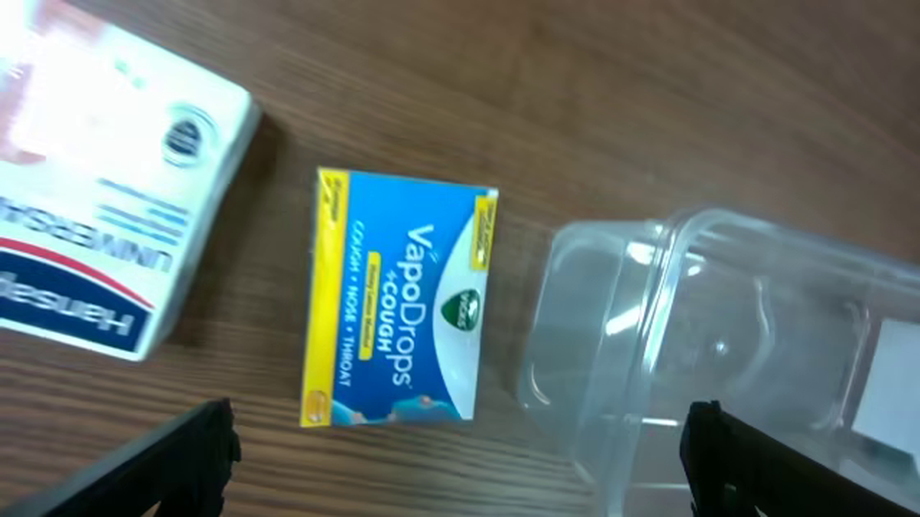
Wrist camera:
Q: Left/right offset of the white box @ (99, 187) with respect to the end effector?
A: 12 centimeters left
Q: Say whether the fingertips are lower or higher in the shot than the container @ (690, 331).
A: Lower
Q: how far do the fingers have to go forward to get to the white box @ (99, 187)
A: 8 centimeters
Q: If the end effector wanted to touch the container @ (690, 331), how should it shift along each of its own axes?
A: 15 centimeters right / 10 centimeters down / 18 centimeters forward
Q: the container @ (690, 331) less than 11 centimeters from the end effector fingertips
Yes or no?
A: No
